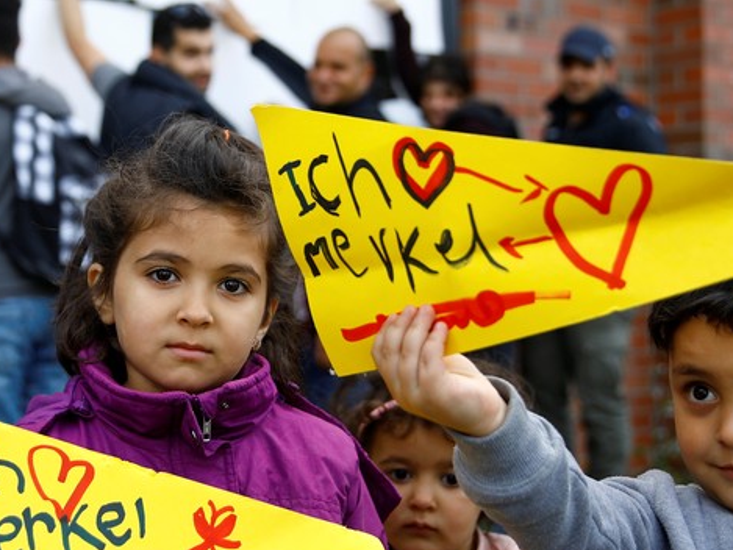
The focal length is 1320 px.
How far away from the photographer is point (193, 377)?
1696 mm

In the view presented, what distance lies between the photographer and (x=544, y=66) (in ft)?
18.5

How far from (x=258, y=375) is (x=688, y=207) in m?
0.63

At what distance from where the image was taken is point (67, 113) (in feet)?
12.5

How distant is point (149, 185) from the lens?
1.80 meters

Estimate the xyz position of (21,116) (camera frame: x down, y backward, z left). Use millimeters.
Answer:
(-443, -3652, 964)

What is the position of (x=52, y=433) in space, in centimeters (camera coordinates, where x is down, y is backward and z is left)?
(21, -169, 41)

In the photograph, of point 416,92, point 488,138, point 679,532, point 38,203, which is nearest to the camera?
point 488,138

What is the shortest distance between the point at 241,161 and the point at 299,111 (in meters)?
0.39

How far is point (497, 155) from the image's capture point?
1.39 metres

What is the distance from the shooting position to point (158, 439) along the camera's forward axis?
5.59ft

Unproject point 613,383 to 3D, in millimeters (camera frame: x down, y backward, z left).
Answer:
(411, -5028, -930)

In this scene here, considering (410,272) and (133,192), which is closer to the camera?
(410,272)

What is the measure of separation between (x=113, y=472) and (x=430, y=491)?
746 millimetres

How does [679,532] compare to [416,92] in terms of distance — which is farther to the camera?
[416,92]

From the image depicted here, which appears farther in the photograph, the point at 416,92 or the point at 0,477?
the point at 416,92

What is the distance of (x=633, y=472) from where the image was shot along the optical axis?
18.1 feet

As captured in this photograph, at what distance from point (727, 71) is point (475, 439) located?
16.6 ft

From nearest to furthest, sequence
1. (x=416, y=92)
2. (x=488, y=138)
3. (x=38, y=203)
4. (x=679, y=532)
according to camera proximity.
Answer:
(x=488, y=138), (x=679, y=532), (x=38, y=203), (x=416, y=92)

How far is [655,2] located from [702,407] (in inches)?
191

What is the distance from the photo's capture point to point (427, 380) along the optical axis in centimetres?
137

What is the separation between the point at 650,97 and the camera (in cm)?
625

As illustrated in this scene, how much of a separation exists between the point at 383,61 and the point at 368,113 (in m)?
0.82
